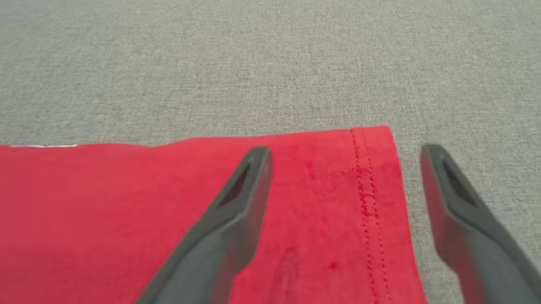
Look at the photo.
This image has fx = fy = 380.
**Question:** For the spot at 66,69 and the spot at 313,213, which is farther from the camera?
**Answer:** the spot at 66,69

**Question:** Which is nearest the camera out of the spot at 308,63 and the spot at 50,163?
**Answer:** the spot at 50,163

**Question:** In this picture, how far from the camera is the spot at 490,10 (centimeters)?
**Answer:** 27.2cm

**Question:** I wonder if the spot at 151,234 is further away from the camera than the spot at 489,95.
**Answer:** no

